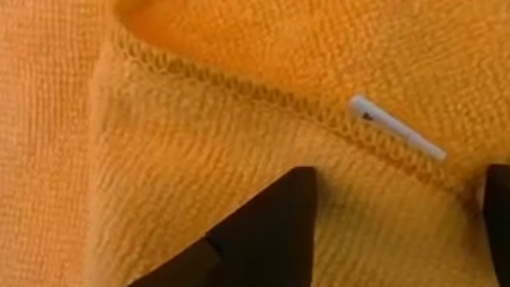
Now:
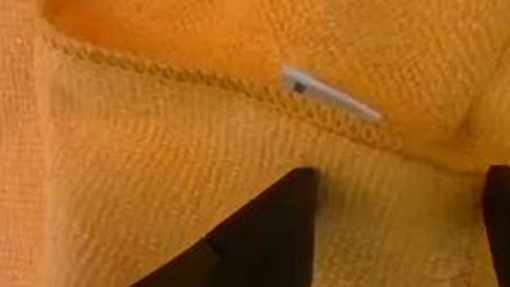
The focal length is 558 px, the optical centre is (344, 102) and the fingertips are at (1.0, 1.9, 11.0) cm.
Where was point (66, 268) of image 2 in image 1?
[112, 286]
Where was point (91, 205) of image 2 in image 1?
[142, 224]
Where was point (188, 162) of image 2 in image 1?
[241, 188]
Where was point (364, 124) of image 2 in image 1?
[421, 156]
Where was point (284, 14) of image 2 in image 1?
[344, 39]
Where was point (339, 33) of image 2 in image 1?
[398, 61]
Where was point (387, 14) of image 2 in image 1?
[447, 47]
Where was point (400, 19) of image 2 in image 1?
[460, 53]
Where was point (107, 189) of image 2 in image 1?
[158, 210]
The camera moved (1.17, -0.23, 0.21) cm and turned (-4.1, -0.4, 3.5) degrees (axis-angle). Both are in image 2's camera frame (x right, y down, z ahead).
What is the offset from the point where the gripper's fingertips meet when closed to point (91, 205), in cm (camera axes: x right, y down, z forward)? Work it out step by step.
Match in image 1: (142, 224)
Lens distortion: small
With the camera's turn undone = (142, 224) rotated by (4.1, 0.4, -3.5) degrees = (156, 194)
Disparity in x = 156 - 91 = 65 px
Pixels from centre = 156 - 344 = -188 px
Depth = (focal length * move right - pixels from centre * move ahead) / disparity = (558 * 1.17 - (-188) * 0.21) / 65 = (652.86 - (-39.48)) / 65 = 692.34 / 65 = 10.7 cm
Right of the camera = (x - centre x) * depth / focal length = (91 - 344) * 10.7 / 558 = -4.9 cm
Down from the camera = (y - centre y) * depth / focal length = (205 - 102) * 10.7 / 558 = 2.0 cm
From the fingertips = (right, down, depth) - fingertips = (-4.9, 2.0, 10.7) - (1.0, 1.9, 11.0) = (-5.9, 0.1, -0.3) cm
Would closing now pinch that exact spot? no
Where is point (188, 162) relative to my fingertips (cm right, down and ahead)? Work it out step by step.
Match in image 1: (241, 188)
Lens distortion: small
With the camera's turn undone = (241, 188) rotated by (4.1, 0.4, -3.5) degrees = (250, 153)
Disparity in x = 250 - 188 = 62 px
Pixels from centre = 250 - 344 = -94 px
Depth = (focal length * move right - pixels from centre * move ahead) / disparity = (558 * 1.17 - (-94) * 0.21) / 62 = (652.86 - (-19.74)) / 62 = 672.6 / 62 = 10.8 cm
Right of the camera = (x - centre x) * depth / focal length = (188 - 344) * 10.8 / 558 = -3.0 cm
Down from the camera = (y - centre y) * depth / focal length = (162 - 102) * 10.8 / 558 = 1.2 cm
From the fingertips = (right, down, depth) - fingertips = (-3.0, 1.2, 10.8) - (1.0, 1.9, 11.0) = (-4.0, -0.7, -0.2) cm
Would closing now pinch that exact spot? maybe
